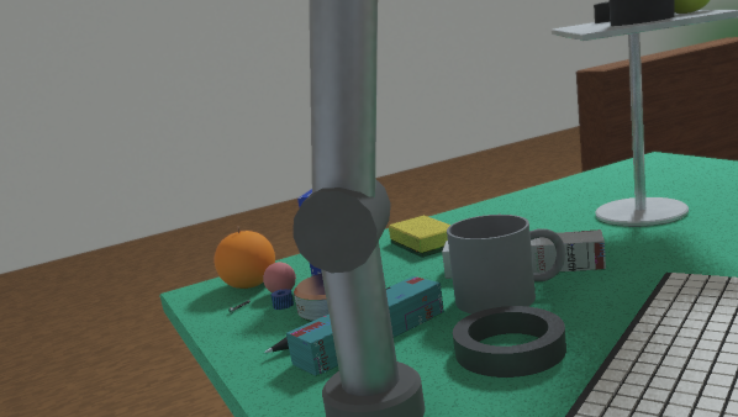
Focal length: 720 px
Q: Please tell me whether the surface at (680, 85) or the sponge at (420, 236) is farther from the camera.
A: the surface at (680, 85)
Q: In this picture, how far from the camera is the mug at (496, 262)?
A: 762 mm
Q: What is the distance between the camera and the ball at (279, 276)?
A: 914 mm
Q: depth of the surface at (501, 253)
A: 760 mm
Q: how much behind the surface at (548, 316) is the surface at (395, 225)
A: 372 mm
